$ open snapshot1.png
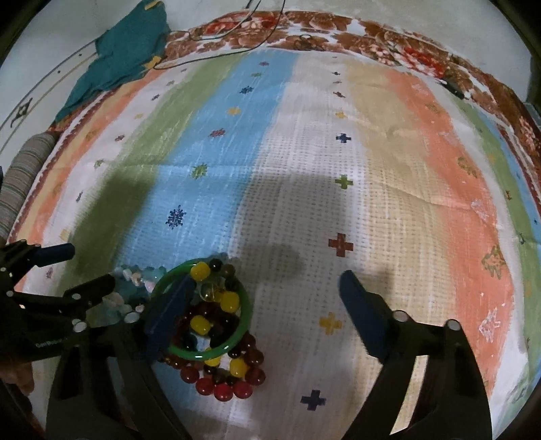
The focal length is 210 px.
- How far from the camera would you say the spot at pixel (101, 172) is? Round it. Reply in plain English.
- From where the picture was taken, the spot at pixel (101, 172) is about 22 centimetres away.
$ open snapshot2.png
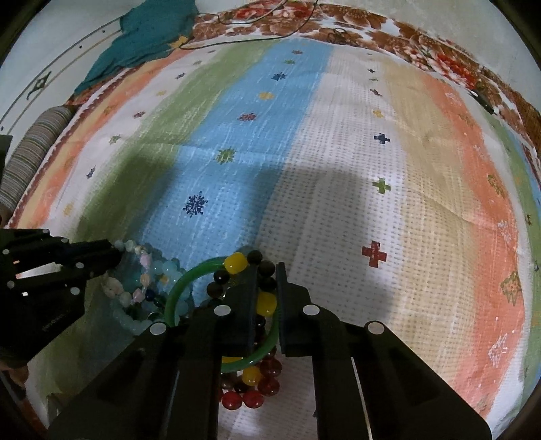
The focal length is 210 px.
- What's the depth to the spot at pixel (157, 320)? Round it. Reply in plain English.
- In camera coordinates, the spot at pixel (157, 320) has a depth of 12 centimetres.
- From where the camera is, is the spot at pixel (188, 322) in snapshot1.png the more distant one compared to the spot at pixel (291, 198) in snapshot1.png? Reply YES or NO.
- NO
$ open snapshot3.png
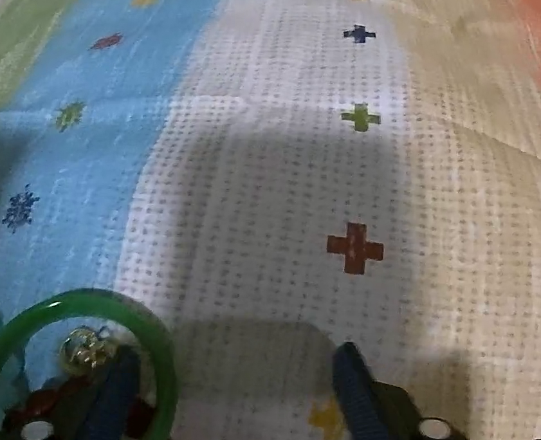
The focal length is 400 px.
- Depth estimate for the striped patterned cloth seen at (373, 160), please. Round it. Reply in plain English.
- The striped patterned cloth seen at (373, 160) sits 15 centimetres from the camera.
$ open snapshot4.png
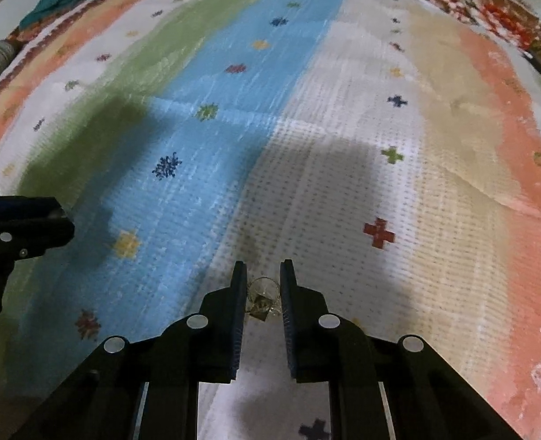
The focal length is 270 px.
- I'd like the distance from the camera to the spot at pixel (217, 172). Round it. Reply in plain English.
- Measured from the camera, the spot at pixel (217, 172) is 17 centimetres away.
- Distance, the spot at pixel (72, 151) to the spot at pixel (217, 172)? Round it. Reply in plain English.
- A string stretched from the spot at pixel (72, 151) to the spot at pixel (217, 172) would measure 14 centimetres.
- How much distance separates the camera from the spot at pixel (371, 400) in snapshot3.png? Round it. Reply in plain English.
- The spot at pixel (371, 400) in snapshot3.png is at a depth of 8 centimetres.
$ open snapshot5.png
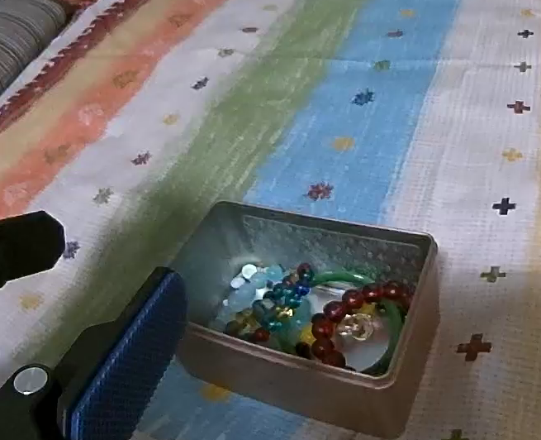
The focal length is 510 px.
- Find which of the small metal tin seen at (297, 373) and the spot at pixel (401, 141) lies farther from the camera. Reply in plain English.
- Between the spot at pixel (401, 141) and the small metal tin seen at (297, 373), the one that lies farther from the camera is the spot at pixel (401, 141).
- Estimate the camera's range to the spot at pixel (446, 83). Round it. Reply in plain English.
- In this image, the depth of the spot at pixel (446, 83) is roughly 43 centimetres.
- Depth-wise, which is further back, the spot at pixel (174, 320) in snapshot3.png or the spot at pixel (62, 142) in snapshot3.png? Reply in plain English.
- When the spot at pixel (174, 320) in snapshot3.png and the spot at pixel (62, 142) in snapshot3.png are compared by camera distance, the farther is the spot at pixel (62, 142) in snapshot3.png.
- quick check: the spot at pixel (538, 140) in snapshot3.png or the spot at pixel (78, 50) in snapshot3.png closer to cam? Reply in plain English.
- Between the spot at pixel (538, 140) in snapshot3.png and the spot at pixel (78, 50) in snapshot3.png, the one closer to the camera is the spot at pixel (538, 140) in snapshot3.png.
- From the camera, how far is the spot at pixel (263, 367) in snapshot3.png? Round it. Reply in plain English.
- The distance between the lens and the spot at pixel (263, 367) in snapshot3.png is 12 centimetres.
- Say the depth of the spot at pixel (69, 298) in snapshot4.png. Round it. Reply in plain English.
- Along the camera's viewing axis, the spot at pixel (69, 298) in snapshot4.png is 13 centimetres out.
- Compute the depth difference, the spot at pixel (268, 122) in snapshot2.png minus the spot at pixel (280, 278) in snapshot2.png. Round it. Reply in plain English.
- Behind the spot at pixel (280, 278) in snapshot2.png, at a greater camera distance, sits the spot at pixel (268, 122) in snapshot2.png, by 10 centimetres.
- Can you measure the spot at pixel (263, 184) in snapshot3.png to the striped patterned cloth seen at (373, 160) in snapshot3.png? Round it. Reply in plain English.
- The real-world distance between the spot at pixel (263, 184) in snapshot3.png and the striped patterned cloth seen at (373, 160) in snapshot3.png is approximately 4 centimetres.
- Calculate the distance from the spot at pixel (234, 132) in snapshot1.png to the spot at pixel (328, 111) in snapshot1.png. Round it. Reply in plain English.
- The spot at pixel (234, 132) in snapshot1.png and the spot at pixel (328, 111) in snapshot1.png sit about 12 centimetres from each other.
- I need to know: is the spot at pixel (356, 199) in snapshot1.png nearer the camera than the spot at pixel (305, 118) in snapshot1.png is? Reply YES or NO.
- YES
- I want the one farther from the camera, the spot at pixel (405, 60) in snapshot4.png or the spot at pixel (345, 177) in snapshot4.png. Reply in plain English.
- Seen from the camera, of the spot at pixel (405, 60) in snapshot4.png and the spot at pixel (345, 177) in snapshot4.png the further one is the spot at pixel (405, 60) in snapshot4.png.
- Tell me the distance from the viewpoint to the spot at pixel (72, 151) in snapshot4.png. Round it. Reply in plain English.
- The camera is separated from the spot at pixel (72, 151) in snapshot4.png by 18 centimetres.
